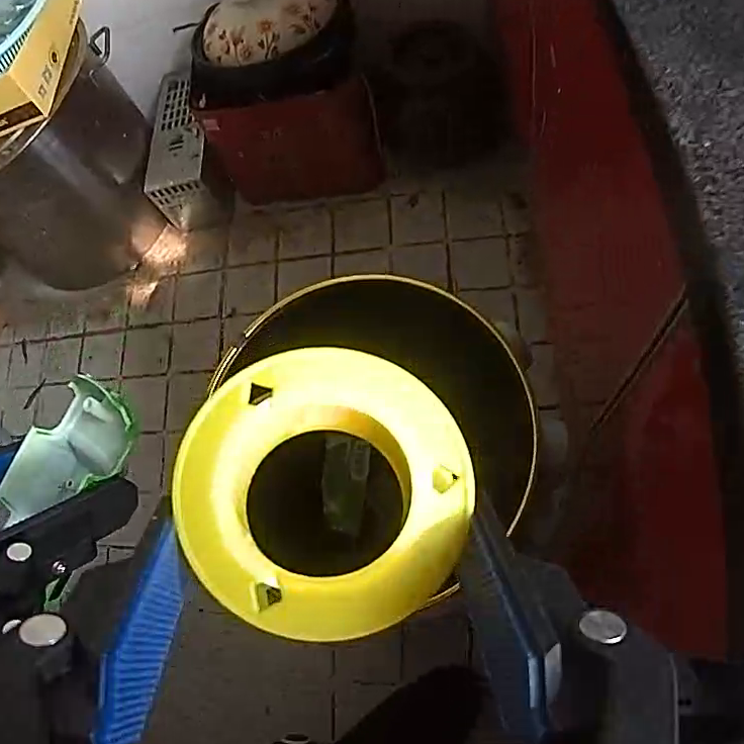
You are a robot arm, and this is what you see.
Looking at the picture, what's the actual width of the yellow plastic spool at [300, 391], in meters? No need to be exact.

0.06

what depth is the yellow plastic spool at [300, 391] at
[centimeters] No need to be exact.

12

